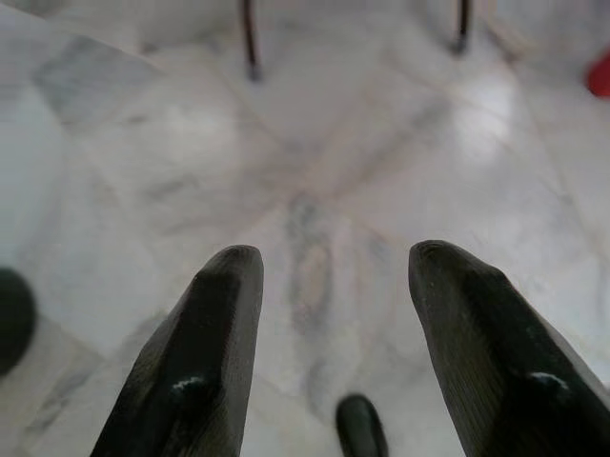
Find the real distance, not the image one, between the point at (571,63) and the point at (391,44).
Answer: 377 millimeters
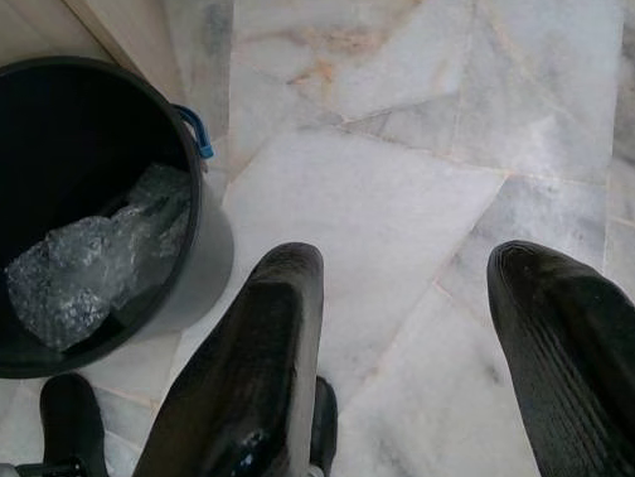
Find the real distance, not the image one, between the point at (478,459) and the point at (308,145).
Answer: 475 millimeters
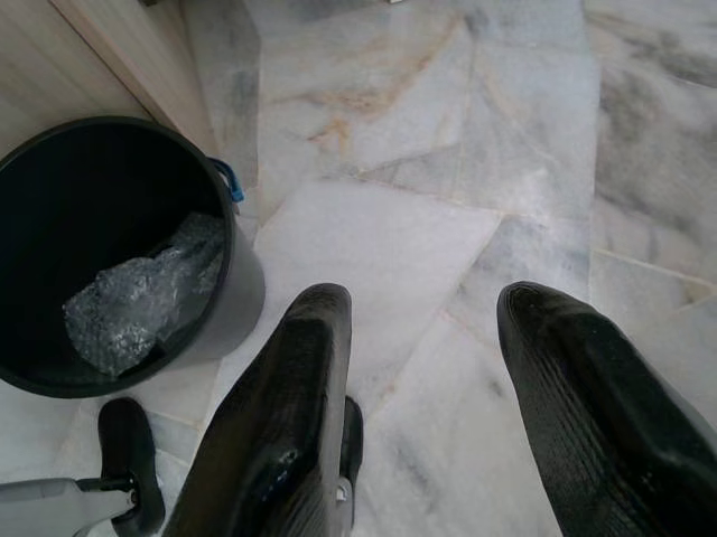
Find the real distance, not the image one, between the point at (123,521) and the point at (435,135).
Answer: 737 millimeters
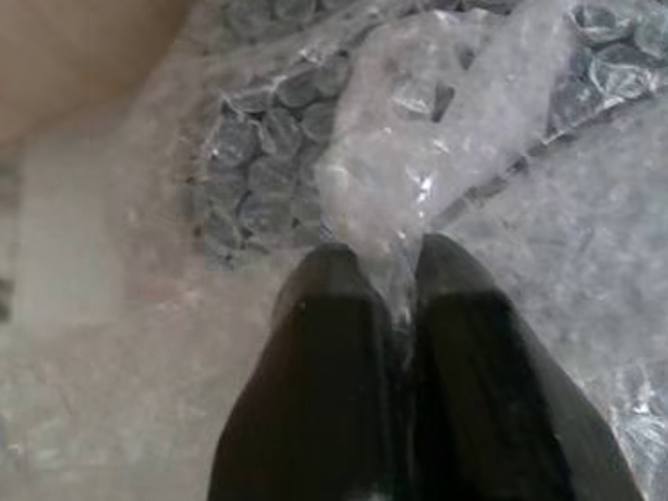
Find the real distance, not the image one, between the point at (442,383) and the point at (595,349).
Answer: 51 millimeters
